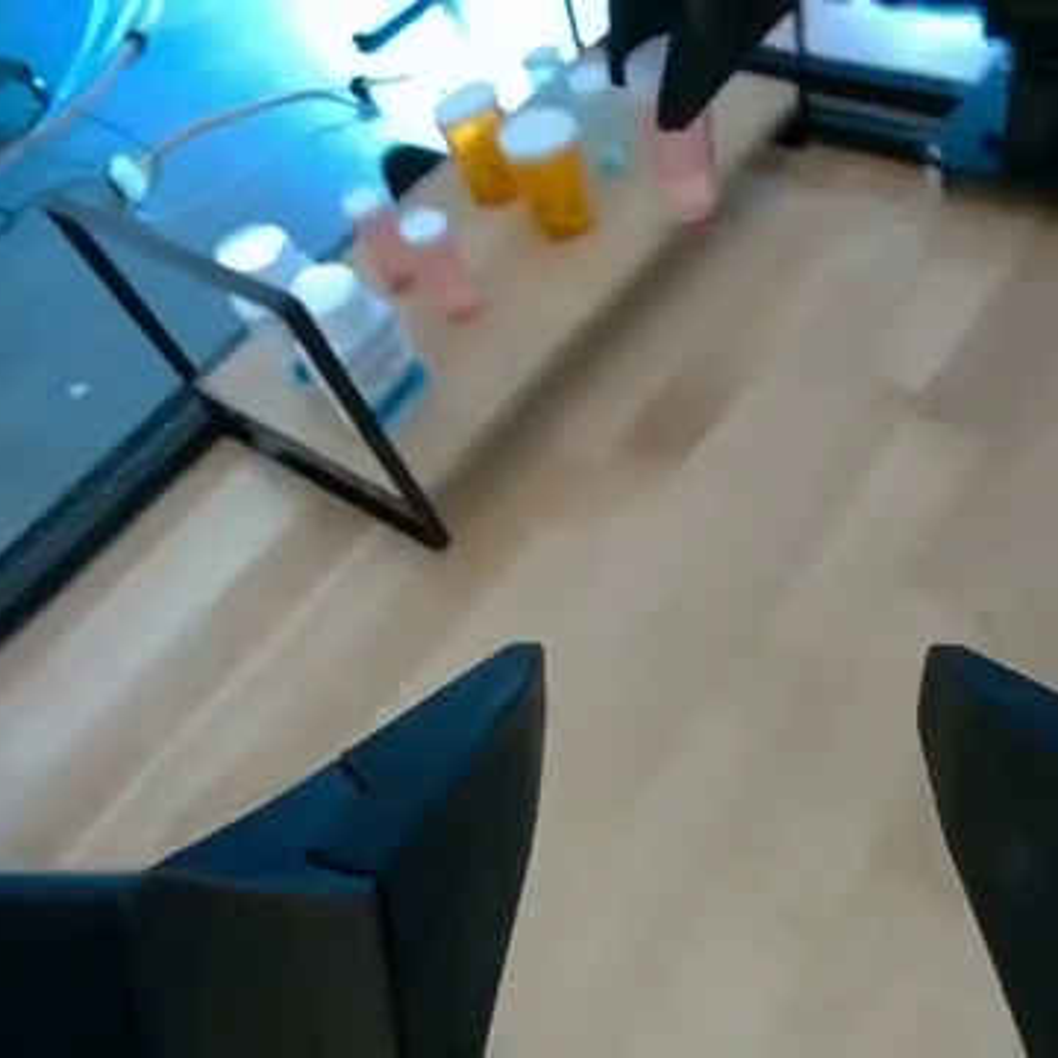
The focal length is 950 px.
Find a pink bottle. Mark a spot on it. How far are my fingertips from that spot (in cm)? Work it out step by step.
Where the fingertips would meet: at (731, 705), depth ≈ 11.0 cm
Pink bottle: at (442, 268), depth ≈ 54.9 cm
Forward = object depth − fingertip depth = 54.9 − 11.0 = 43.9 cm
Right of the fingertips ≈ -12.6 cm
Down from the fingertips ≈ -17.5 cm
Distance = √(forward² + right² + down²) = √(43.9² + (-12.6)² + (-17.5)²) = 48.9 cm
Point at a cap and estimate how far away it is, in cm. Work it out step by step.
Pixel: (539, 130)
Edge pixels: (501, 133), (577, 133)
Apparent span = 577 − 501 = 76 px
True span ≈ 4.7 cm
Depth = focal length × true span ÷ apparent span = 950 × 4.7 ÷ 76 = 58.8 cm
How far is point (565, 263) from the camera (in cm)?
58.6
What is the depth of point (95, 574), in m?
0.573
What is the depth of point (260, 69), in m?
2.720
